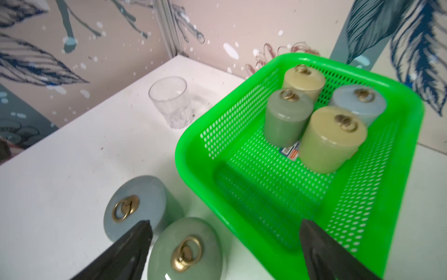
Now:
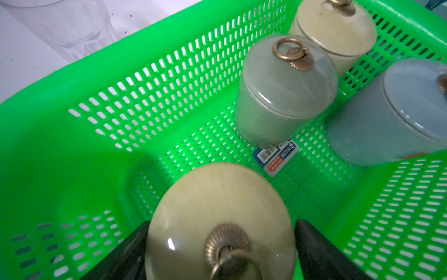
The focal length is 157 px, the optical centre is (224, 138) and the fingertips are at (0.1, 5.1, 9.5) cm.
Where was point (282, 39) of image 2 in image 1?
[282, 91]
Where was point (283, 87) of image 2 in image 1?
[289, 109]
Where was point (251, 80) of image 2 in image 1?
[273, 109]
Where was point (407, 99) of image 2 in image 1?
[344, 102]
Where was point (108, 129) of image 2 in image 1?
[208, 144]
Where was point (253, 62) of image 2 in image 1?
[272, 102]
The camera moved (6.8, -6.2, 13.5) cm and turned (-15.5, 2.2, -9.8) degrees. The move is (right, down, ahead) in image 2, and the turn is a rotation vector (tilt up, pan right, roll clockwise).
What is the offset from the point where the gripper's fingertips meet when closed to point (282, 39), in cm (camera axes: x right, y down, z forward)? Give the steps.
Same point in image 1: (282, 91)
Lens distortion: small, but non-square pixels can throw off triangulation
Depth ≈ 12.6 cm
Right of the camera ≈ 4.7 cm
Down from the camera ≈ -7.4 cm
From the fingertips = (right, down, depth) - fingertips = (4.7, -7.4, 12.6) - (0.1, 5.1, 9.5) = (4.6, -12.5, 3.1) cm
If I closed now, would that point be between the fingertips? no
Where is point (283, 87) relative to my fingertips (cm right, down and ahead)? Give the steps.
Same point in image 1: (289, 109)
Lens distortion: small, but non-square pixels can throw off triangulation
Depth ≈ 11.8 cm
Right of the camera ≈ 4.5 cm
Down from the camera ≈ -3.6 cm
From the fingertips = (right, down, depth) - fingertips = (4.5, -3.6, 11.8) - (0.1, 5.1, 9.5) = (4.4, -8.7, 2.3) cm
If I closed now, would that point be between the fingertips? no
